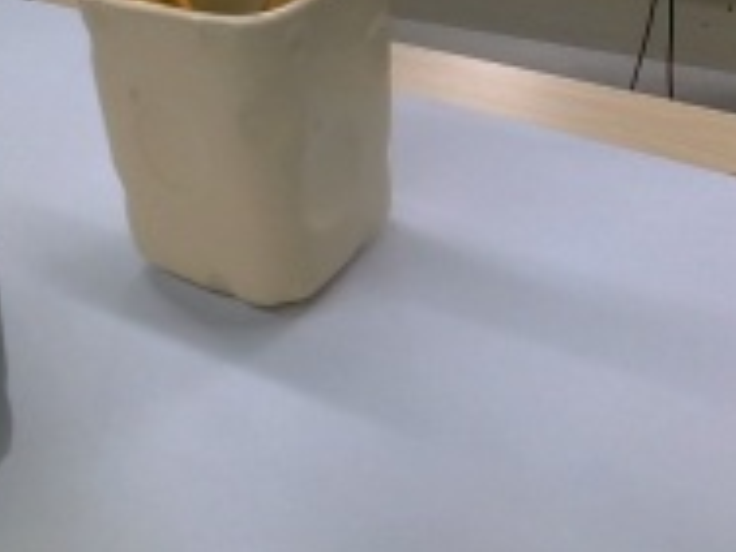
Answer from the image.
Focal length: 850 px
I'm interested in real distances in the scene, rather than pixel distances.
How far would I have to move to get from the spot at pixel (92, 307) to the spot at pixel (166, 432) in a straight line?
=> 7 cm
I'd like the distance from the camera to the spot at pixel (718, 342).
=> 28 cm
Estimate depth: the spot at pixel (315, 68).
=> 25 cm
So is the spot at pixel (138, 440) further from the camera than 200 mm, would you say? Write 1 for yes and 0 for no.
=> 1
